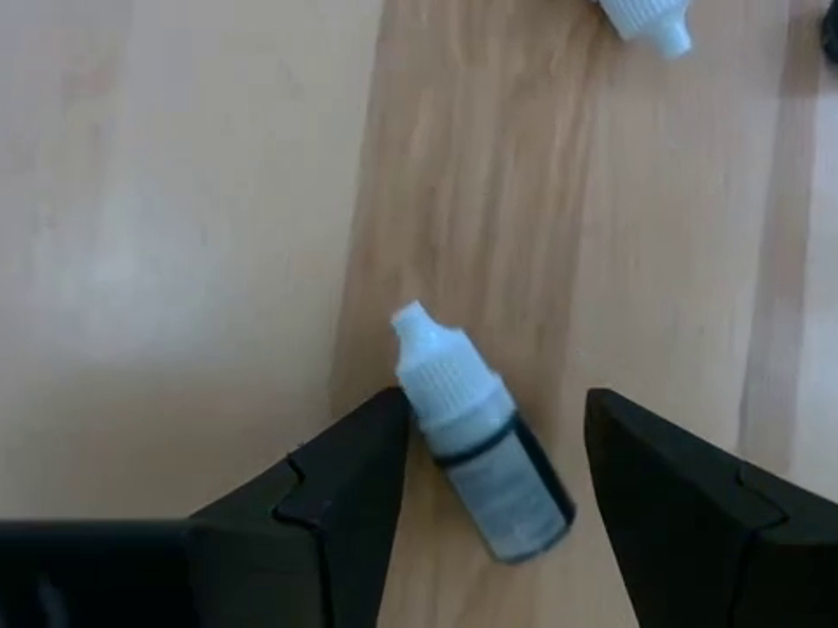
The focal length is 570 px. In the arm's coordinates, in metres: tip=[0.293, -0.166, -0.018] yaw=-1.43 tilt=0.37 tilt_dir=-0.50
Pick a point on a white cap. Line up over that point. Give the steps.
White cap: at (449, 382)
Spot straight below the gripper: (499, 418)
Error right in the image ≈ -0.016 m
Error up in the image ≈ 0.010 m
Image right, in the arm's axes = (cos(yaw), sin(yaw)) = (cos(-1.43), sin(-1.43)) = (0.140, -0.990)
Image up, in the arm's axes = (-sin(yaw), cos(yaw)) = (0.990, 0.140)
Move = error right · image right + error up · image up = -0.016 · (0.140, -0.990) + 0.010 · (0.990, 0.140) = (0.008, 0.017) m
New position = tip + move = (0.293, -0.166) + (0.008, 0.017) = (0.301, -0.149) m
Length of the move = √(0.008² + 0.017²) = 0.019 m
Already lined up (within 0.02 m)? 0.019 < 0.02, so yes
